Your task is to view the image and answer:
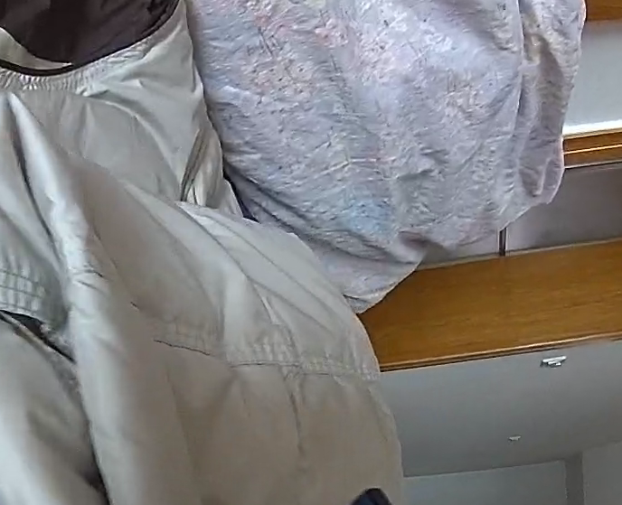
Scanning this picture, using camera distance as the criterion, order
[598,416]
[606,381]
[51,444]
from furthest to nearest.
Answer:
[598,416], [606,381], [51,444]

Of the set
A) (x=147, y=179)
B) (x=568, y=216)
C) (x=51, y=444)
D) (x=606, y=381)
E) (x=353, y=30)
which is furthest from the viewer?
(x=606, y=381)

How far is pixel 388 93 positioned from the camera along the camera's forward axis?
0.355 m

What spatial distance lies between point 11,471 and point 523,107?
0.467m

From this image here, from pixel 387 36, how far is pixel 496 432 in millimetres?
2793

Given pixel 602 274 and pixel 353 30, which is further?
pixel 602 274

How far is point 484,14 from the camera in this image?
340 mm

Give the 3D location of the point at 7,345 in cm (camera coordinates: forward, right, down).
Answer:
(11.2, -6.9, 2.0)

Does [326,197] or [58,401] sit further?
[326,197]

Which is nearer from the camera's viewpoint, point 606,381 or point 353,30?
point 353,30

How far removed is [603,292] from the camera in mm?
1512

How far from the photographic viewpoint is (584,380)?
193.6 centimetres

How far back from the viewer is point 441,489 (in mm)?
4421

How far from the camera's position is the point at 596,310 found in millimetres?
1499

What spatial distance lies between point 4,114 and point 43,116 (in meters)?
0.072

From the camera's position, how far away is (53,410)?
11.0cm

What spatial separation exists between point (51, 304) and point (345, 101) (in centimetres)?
26.9

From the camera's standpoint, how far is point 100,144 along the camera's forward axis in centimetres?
21.8

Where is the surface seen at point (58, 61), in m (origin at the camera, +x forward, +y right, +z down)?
(0.207, -0.099, -0.084)

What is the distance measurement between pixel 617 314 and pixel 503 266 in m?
0.385

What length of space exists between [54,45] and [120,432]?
17.1 cm

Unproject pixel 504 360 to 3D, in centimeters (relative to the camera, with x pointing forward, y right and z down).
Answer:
(161.9, 60.5, 29.8)

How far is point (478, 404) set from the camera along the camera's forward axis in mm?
2139
